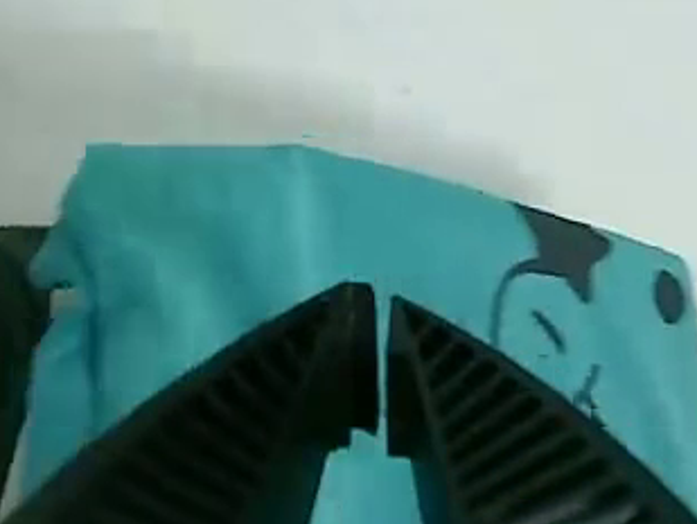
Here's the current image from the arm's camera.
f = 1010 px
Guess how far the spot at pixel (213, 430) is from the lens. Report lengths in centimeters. 11
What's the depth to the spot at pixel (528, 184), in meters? 0.24
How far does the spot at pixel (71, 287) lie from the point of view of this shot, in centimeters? 17
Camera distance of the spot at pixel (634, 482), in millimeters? 97
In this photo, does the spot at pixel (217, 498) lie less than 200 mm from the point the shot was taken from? Yes.
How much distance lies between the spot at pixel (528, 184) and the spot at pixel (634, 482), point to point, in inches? 6
